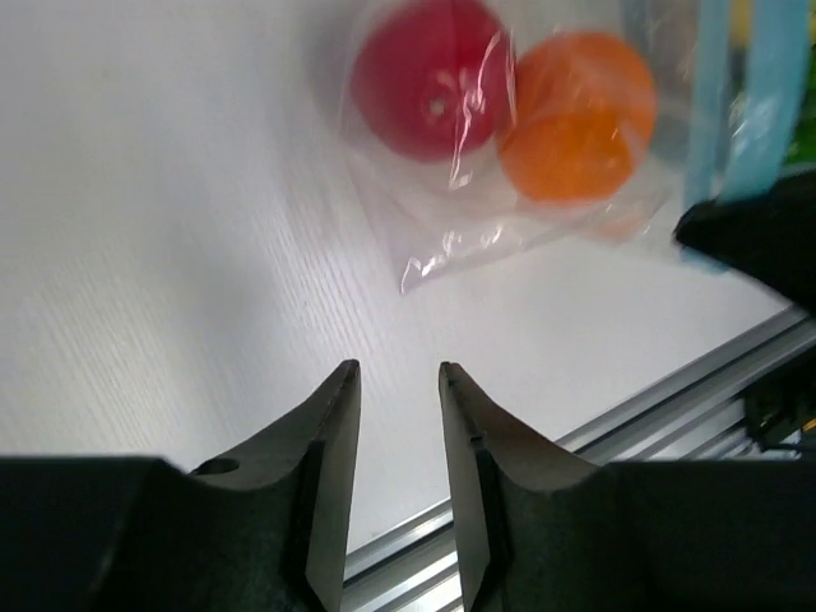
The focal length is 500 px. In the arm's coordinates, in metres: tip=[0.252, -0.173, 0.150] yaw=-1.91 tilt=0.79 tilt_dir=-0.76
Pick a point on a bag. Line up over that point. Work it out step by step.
Bag: at (485, 230)
Where the gripper would land: (307, 306)
Gap right in the image ≈ 0.113 m
Gap up in the image ≈ 0.043 m
Image right, in the arm's axes = (cos(yaw), sin(yaw)) = (cos(-1.91), sin(-1.91)) = (-0.333, -0.943)
Image up, in the arm's axes = (-sin(yaw), cos(yaw)) = (0.943, -0.333)
Move = gap right * image right + gap up * image up = 0.113 * (-0.333, -0.943) + 0.043 * (0.943, -0.333) = (0.003, -0.121) m
Target = tip + move = (0.252, -0.173) + (0.003, -0.121) = (0.255, -0.294) m
Length of the move = sqrt(0.003^2 + (-0.121)^2) = 0.121 m
Lined up already (within 0.02 m)? 0.121 >= 0.02, so no
